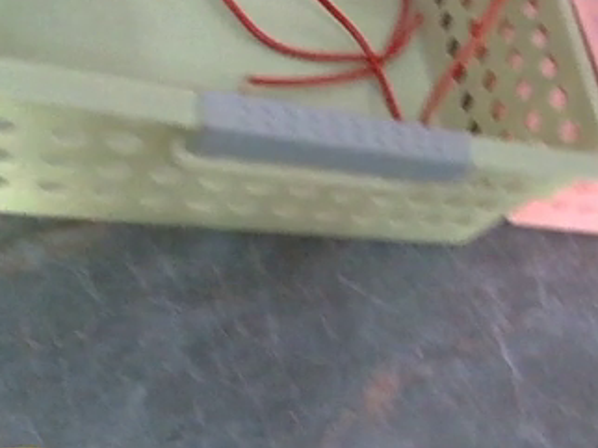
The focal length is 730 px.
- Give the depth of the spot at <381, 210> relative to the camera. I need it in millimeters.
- Around 255 millimeters
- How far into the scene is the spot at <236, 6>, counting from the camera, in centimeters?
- Around 30.2 centimeters
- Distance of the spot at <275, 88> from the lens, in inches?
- Around 11.7 inches
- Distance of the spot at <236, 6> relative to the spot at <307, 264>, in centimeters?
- Around 11.3 centimeters
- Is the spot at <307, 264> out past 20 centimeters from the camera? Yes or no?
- Yes
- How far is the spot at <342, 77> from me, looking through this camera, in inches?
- Around 12.1 inches
